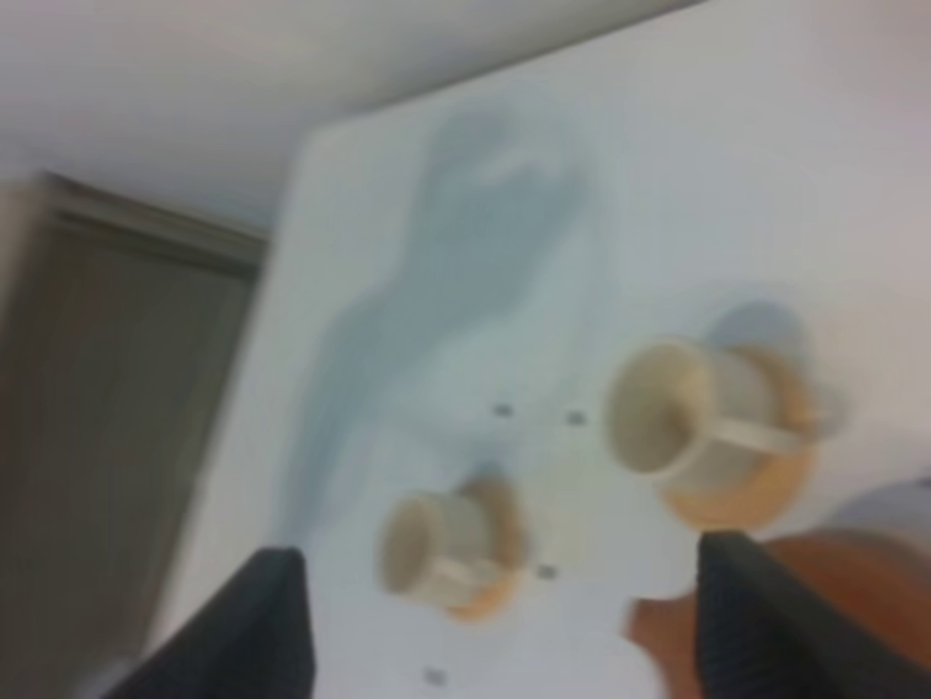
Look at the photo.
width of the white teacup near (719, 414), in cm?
5.9 centimeters.

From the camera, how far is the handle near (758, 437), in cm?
29.6 centimeters.

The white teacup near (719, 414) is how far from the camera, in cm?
29.8 centimeters.

